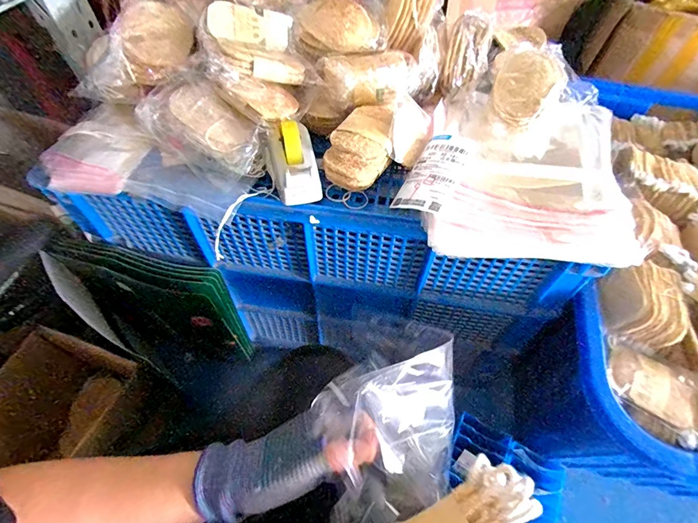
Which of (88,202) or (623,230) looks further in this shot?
(88,202)

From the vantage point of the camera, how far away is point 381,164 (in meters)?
0.456

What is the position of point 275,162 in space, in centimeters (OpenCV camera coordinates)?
(-9.4, -12.7, 46.8)

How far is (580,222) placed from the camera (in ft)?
1.381

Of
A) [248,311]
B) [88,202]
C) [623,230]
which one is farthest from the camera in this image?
[248,311]

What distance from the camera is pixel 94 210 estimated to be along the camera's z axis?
20.35 inches

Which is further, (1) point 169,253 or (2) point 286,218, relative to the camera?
(1) point 169,253

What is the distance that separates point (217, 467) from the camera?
0.284 meters

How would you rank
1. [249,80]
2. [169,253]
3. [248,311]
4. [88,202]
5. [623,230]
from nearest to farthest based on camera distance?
[623,230], [249,80], [88,202], [169,253], [248,311]

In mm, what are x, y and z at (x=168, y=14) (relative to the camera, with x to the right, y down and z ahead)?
(-241, -331, 490)

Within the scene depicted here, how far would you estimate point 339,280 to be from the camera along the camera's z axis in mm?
581

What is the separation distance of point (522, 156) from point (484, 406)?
1.558 feet

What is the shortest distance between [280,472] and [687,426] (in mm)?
499

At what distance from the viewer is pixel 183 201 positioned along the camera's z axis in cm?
45.4

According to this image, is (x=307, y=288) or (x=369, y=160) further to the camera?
(x=307, y=288)

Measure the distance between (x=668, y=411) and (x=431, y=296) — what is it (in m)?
0.320

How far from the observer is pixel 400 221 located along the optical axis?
46.2 centimetres

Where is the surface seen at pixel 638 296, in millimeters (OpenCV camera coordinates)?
(383, 47, 484)

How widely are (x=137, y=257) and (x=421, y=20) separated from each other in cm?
56.1

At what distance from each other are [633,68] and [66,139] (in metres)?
1.401

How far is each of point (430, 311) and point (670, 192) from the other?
432 millimetres

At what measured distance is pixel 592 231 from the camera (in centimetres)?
41.5

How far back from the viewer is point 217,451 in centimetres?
29.3
